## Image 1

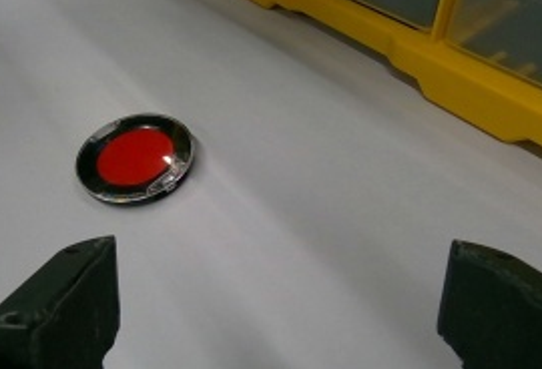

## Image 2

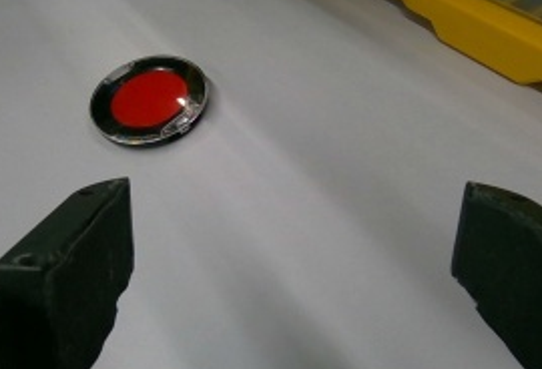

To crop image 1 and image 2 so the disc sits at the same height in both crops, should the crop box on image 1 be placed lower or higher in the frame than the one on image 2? Lower
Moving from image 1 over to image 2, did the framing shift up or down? Down
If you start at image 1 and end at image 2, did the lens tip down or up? Down
